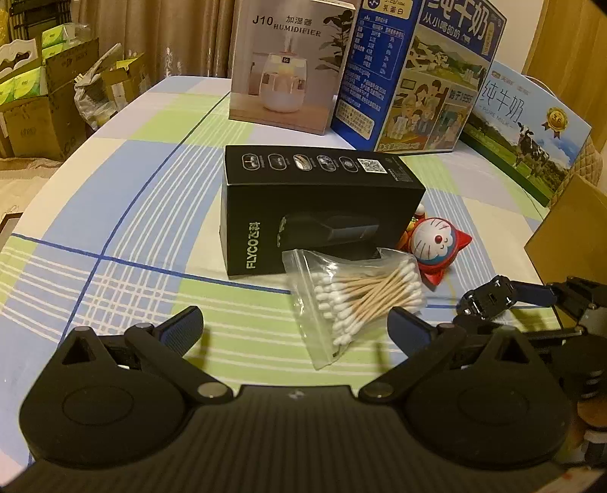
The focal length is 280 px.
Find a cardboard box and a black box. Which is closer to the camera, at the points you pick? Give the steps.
Cardboard box: at (420, 58), depth ≈ 25.4 cm
Black box: at (340, 202), depth ≈ 16.5 cm
Compare the depths: 16.5 < 25.4
Closer: black box
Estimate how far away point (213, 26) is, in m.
1.000
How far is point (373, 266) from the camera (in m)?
0.187
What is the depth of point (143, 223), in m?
0.210
